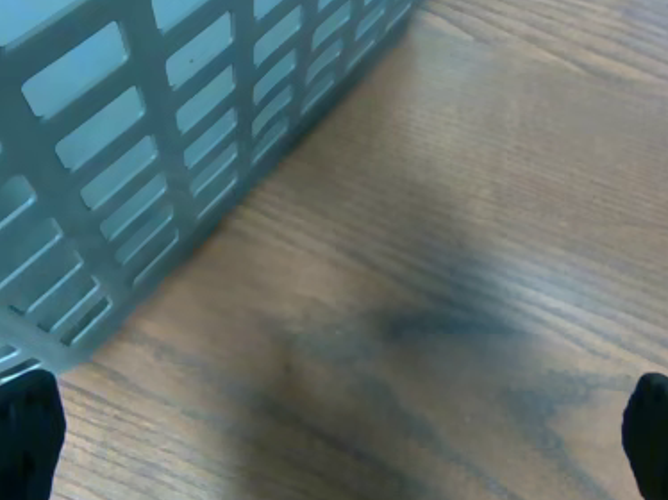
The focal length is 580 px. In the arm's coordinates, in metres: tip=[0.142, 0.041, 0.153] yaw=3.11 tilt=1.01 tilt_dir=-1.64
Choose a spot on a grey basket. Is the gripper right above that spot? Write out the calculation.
Grey basket: at (63, 47)
Where the gripper would land: (311, 492)
Error right in the picture ≈ -0.059 m
Error up in the picture ≈ 0.071 m
Picture right, in the arm's axes = (cos(yaw), sin(yaw)) = (cos(3.11), sin(3.11)) = (-1.000, 0.032)
Picture up, in the arm's axes = (-sin(yaw), cos(yaw)) = (-0.032, -1.000)
Move = error right * picture right + error up * picture up = -0.059 * (-1.000, 0.032) + 0.071 * (-0.032, -1.000) = (0.057, -0.073) m
New position = tip + move = (0.142, 0.041) + (0.057, -0.073) = (0.199, -0.032) m
Length of the move = sqrt(0.057^2 + (-0.073)^2) = 0.093 m
Lined up (within 0.02 m)? 0.093 >= 0.02, so no
